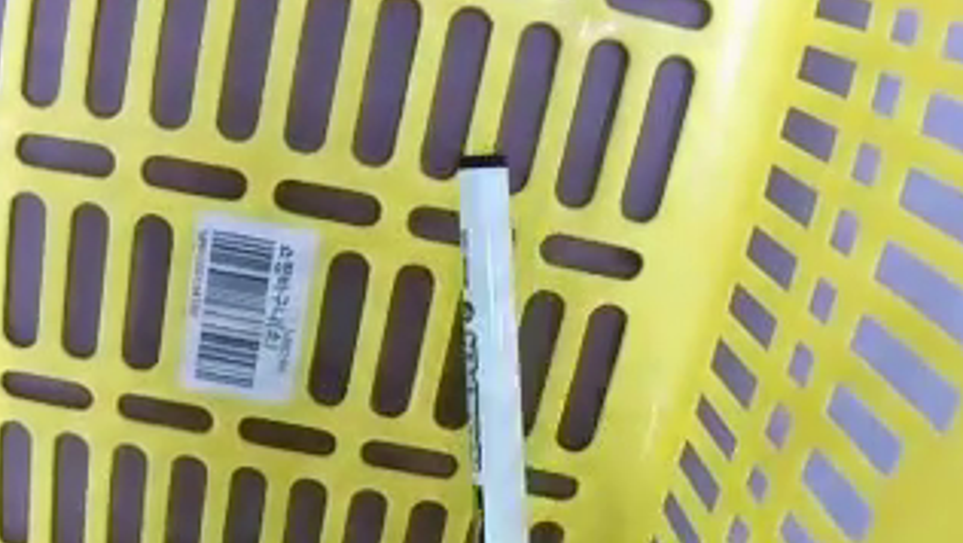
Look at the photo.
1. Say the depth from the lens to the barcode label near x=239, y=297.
Close to 22.8 centimetres.
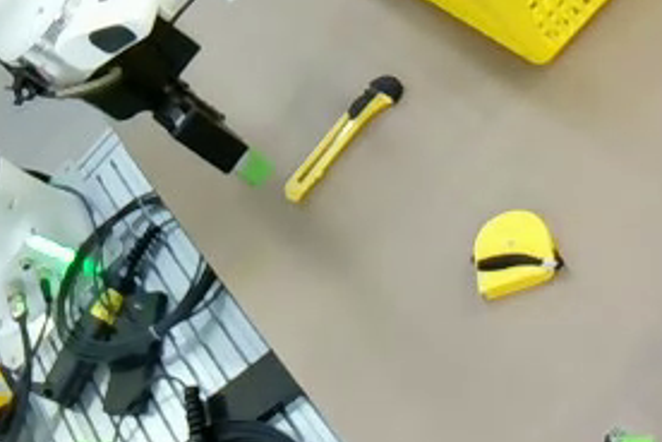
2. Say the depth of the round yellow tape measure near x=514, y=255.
Close to 62.4 centimetres.
